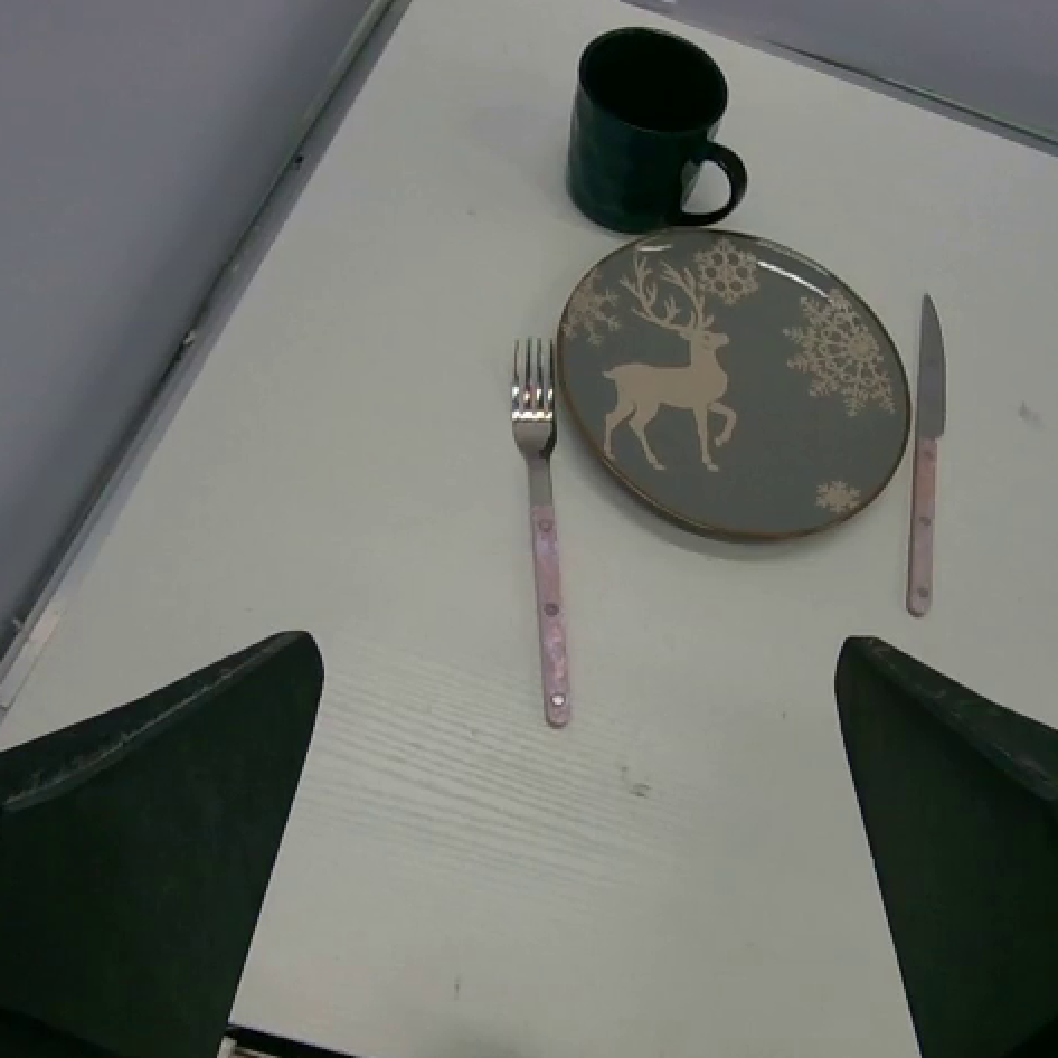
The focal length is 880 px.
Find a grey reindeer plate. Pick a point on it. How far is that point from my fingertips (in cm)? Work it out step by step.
Where the fingertips would meet: pixel (577, 650), depth ≈ 14.9 cm
Grey reindeer plate: pixel (737, 385), depth ≈ 52.1 cm
Forward = object depth − fingertip depth = 52.1 − 14.9 = 37.2 cm
Right of the fingertips ≈ 8.1 cm
Down from the fingertips ≈ -11.5 cm
Total distance = √(forward² + right² + down²) = √(37.2² + 8.1² + (-11.5)²) = 39.8 cm
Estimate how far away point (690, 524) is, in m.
0.469
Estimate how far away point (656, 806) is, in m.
0.419
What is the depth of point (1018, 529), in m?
0.521
